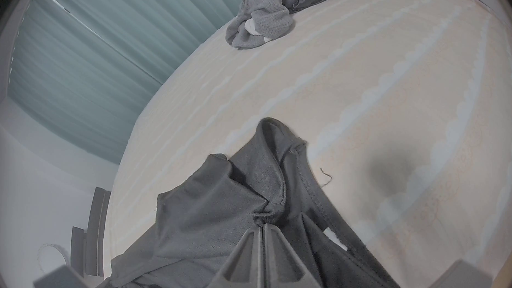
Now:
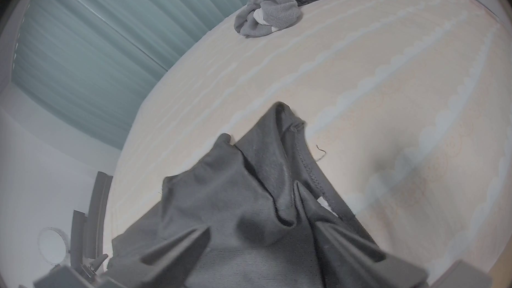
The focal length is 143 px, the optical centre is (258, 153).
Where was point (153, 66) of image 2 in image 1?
[148, 80]
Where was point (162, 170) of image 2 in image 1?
[158, 190]
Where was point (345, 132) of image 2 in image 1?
[351, 153]
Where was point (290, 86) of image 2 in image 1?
[288, 102]
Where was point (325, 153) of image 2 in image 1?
[331, 178]
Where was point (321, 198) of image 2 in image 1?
[328, 229]
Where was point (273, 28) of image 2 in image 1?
[266, 39]
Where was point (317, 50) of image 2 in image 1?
[313, 60]
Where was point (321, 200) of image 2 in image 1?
[328, 232]
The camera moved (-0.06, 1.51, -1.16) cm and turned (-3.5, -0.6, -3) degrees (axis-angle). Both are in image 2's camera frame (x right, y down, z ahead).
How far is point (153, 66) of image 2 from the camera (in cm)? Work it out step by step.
Match in image 1: (148, 80)
Lens distortion: too large to triangulate
Estimated depth ≈ 112.4 cm
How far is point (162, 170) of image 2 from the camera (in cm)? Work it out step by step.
Match in image 1: (158, 190)
Lens distortion: too large to triangulate
Estimated depth ≈ 25.5 cm
